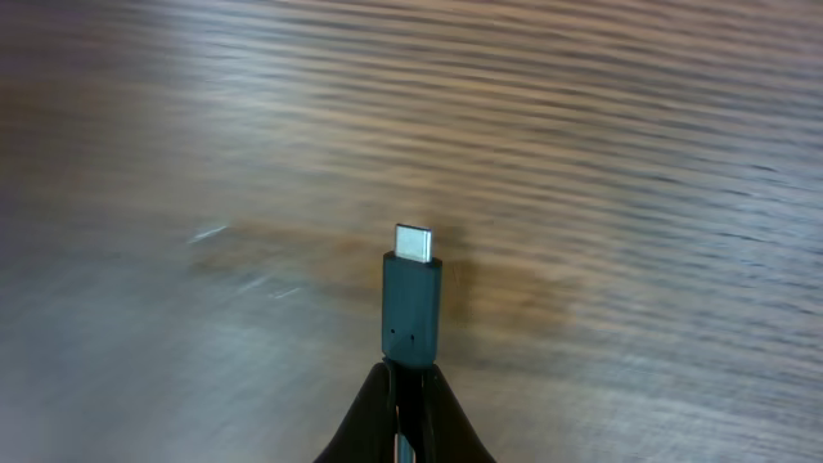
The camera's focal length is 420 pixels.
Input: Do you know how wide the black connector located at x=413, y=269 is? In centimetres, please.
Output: 1.2cm
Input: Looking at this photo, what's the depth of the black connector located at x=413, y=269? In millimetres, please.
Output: 85mm
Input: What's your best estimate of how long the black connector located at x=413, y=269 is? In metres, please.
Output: 0.029m
